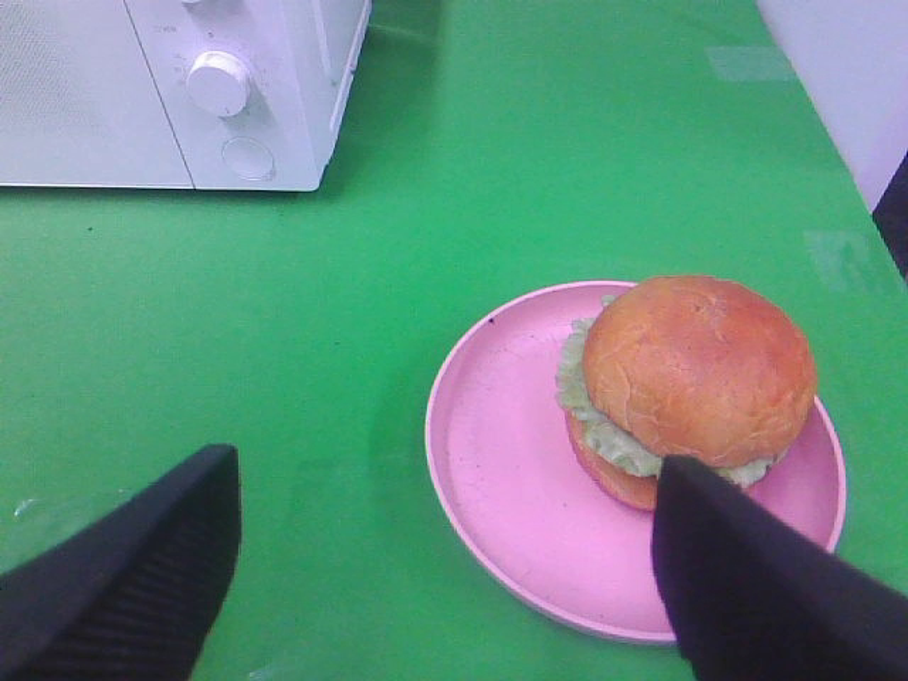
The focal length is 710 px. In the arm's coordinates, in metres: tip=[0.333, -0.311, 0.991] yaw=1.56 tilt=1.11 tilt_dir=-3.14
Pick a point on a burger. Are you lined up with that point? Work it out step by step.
Burger: pixel (688, 385)
Where the gripper would land if it went straight down: below the image
Gap right in the image ~ 0.096 m
Gap up in the image ~ 0.131 m
Image right, in the arm's axes = (cos(yaw), sin(yaw)) = (cos(1.56), sin(1.56)) = (0.011, 1.000)
Image up, in the arm's axes = (-sin(yaw), cos(yaw)) = (-1.000, 0.011)
Move = gap right * image right + gap up * image up = 0.096 * (0.011, 1.000) + 0.131 * (-1.000, 0.011) = (-0.130, 0.097) m
Goal = tip + move = (0.333, -0.311) + (-0.130, 0.097) = (0.203, -0.214) m
Length of the move = sqrt((-0.130)**2 + 0.097**2) = 0.162 m
Lined up (within 0.02 m)? 0.162 >= 0.02, so no
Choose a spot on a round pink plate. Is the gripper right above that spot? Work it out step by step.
Round pink plate: pixel (497, 484)
Where the gripper would land if it went straight down: below the image
Gap right in the image ~ 0.019 m
Gap up in the image ~ 0.133 m
Image right, in the arm's axes = (cos(yaw), sin(yaw)) = (cos(1.56), sin(1.56)) = (0.011, 1.000)
Image up, in the arm's axes = (-sin(yaw), cos(yaw)) = (-1.000, 0.011)
Move = gap right * image right + gap up * image up = 0.019 * (0.011, 1.000) + 0.133 * (-1.000, 0.011) = (-0.133, 0.020) m
Goal = tip + move = (0.333, -0.311) + (-0.133, 0.020) = (0.200, -0.291) m
Length of the move = sqrt((-0.133)**2 + 0.020**2) = 0.134 m
Lined up (within 0.02 m)? 0.134 >= 0.02, so no
